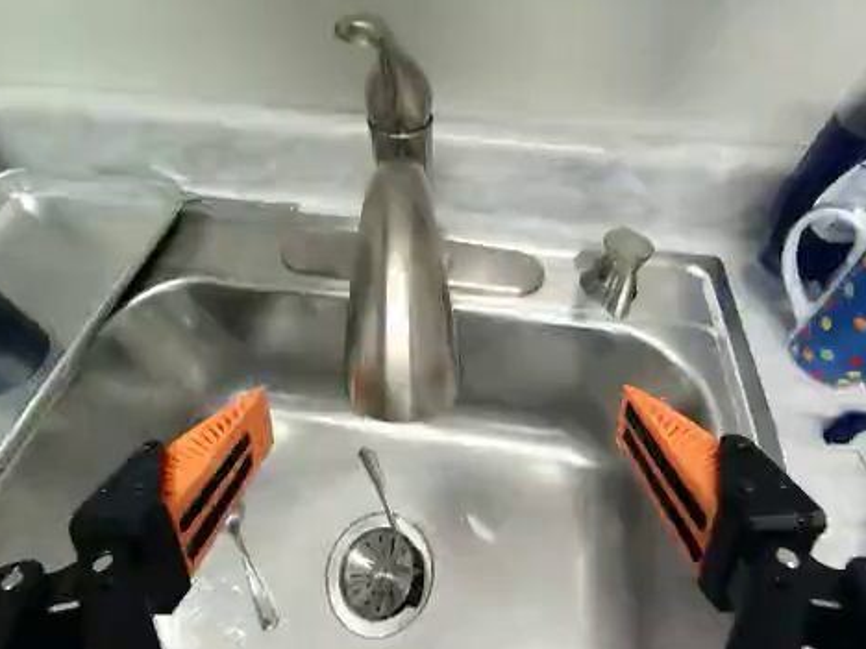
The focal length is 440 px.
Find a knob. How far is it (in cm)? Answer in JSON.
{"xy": [620, 272], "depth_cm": 39.0}
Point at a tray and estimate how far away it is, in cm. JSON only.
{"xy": [82, 235], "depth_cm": 47.0}
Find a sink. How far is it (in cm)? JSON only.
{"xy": [554, 577], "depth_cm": 46.7}
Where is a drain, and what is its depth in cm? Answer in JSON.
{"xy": [378, 574], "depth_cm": 47.6}
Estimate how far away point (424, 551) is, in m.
0.486
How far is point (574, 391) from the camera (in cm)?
47.2
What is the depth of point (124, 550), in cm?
10.5
